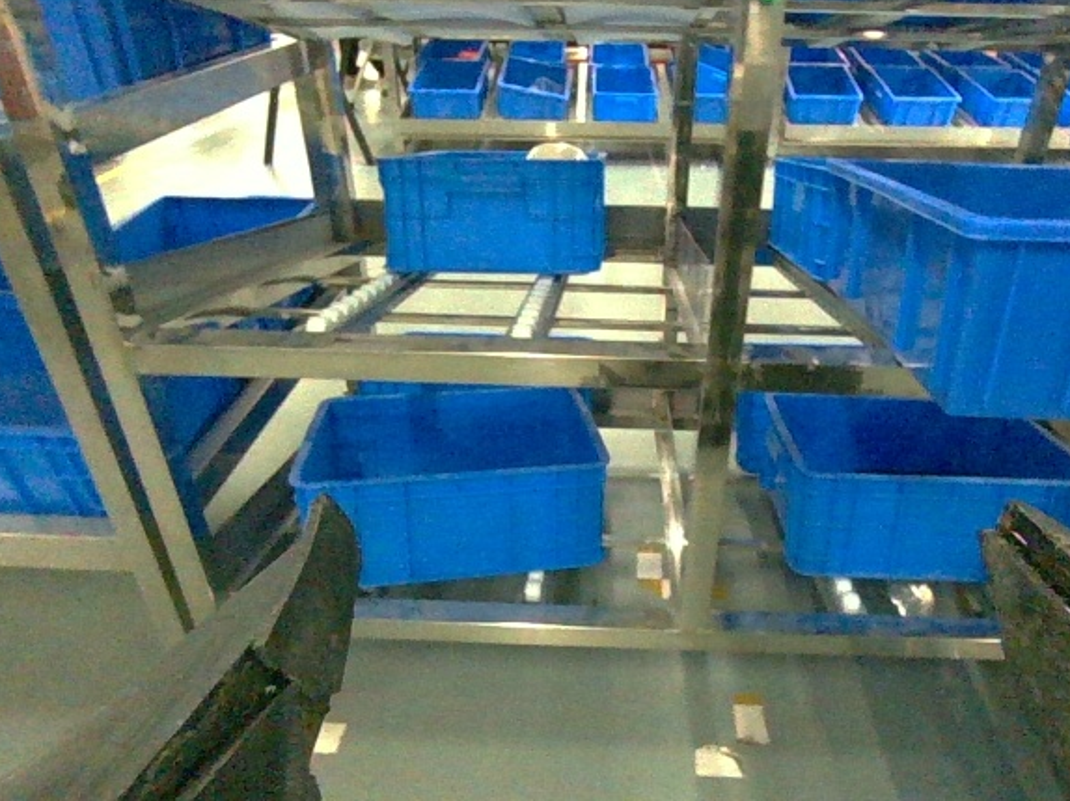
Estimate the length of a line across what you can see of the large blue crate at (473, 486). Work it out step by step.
True span ≈ 40.1 cm
Edges: (296, 495), (605, 480)
Span in pixels = √((605 − 296)² + (495 − 480)²) = 309 px
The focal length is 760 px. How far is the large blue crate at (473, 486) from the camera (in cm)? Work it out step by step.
Depth = focal length × true span / span in pixels = 760 × 40.1 / 309 = 98.6 cm
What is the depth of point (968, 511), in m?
1.060
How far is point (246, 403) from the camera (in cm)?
119.8
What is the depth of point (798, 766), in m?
1.125
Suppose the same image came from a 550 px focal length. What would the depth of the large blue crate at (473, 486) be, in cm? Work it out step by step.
Depth = focal length × true span / span in pixels = 550 × 40.1 / 309 = 71.4 cm
